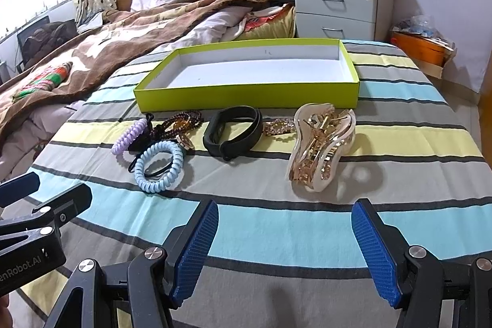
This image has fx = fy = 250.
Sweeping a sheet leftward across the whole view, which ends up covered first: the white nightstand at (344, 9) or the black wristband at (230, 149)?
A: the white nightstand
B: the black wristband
A: the white nightstand
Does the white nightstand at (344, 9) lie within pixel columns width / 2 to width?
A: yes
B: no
A: yes
